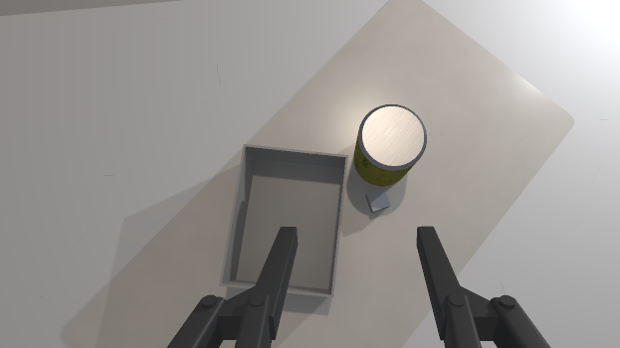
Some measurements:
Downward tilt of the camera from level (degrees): 78
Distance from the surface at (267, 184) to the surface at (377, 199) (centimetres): 14.3
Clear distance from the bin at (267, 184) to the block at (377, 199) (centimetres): 2.8
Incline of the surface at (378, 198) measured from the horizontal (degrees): 0
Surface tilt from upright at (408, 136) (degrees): 90
